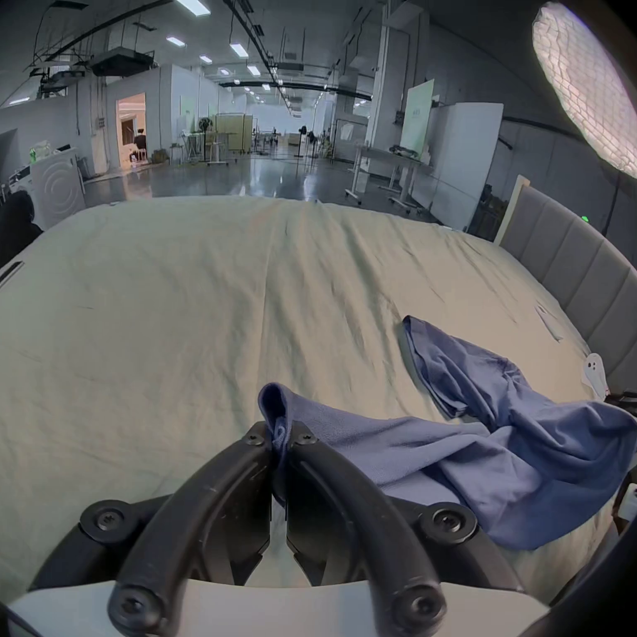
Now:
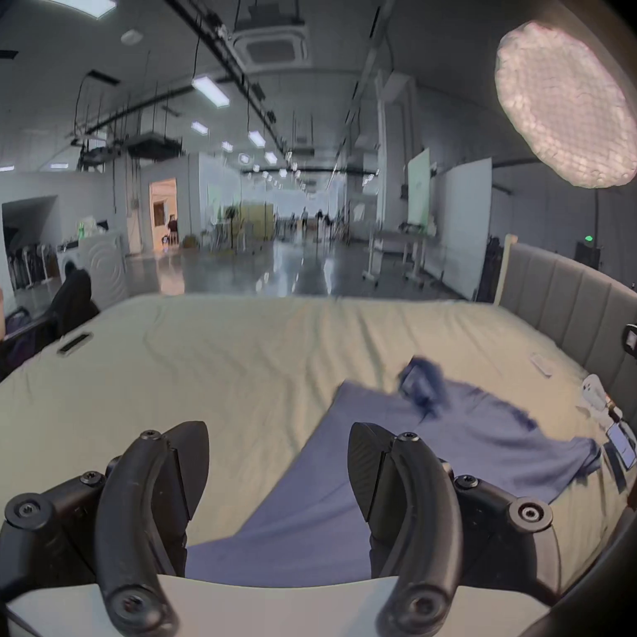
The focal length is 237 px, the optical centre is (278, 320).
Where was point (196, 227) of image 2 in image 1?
[166, 140]
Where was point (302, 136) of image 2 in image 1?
[292, 52]
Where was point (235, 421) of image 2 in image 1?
[153, 361]
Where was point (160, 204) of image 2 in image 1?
[128, 121]
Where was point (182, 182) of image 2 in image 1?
[152, 96]
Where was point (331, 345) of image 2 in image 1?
[306, 251]
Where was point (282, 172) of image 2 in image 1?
[266, 86]
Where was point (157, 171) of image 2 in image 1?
[125, 87]
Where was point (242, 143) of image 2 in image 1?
[223, 56]
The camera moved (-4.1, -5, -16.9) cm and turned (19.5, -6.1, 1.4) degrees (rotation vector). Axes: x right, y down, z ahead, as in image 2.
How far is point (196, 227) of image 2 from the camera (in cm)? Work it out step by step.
Match in image 1: (166, 140)
Lens distortion: too large to triangulate
Depth by eye ≈ 641.6 cm
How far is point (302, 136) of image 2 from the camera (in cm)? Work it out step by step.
Match in image 1: (292, 52)
Lens distortion: too large to triangulate
Depth by eye ≈ 586.4 cm
